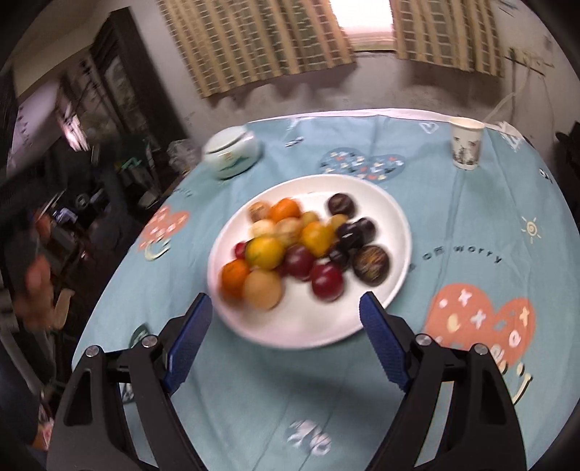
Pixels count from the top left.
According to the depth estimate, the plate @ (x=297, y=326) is 8.8 in from the camera.
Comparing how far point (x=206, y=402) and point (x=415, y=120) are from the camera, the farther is point (x=415, y=120).
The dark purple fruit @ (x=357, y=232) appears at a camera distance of 9.6 in.
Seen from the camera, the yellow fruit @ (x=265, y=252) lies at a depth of 9.1 in.
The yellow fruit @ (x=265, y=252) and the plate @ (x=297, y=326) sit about 3.4 in from each other.
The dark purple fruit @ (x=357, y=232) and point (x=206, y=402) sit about 10.5 in from each other.
